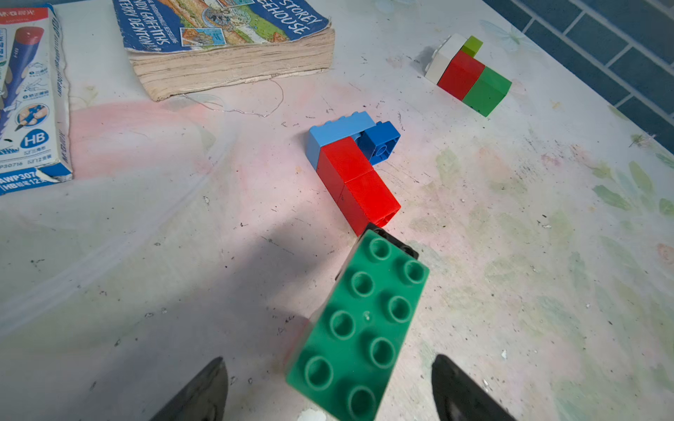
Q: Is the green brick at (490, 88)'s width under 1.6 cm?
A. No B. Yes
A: A
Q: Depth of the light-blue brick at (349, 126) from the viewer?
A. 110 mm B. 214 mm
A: B
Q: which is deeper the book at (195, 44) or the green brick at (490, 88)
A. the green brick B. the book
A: A
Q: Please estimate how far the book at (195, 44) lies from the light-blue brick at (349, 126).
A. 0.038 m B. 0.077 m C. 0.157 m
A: C
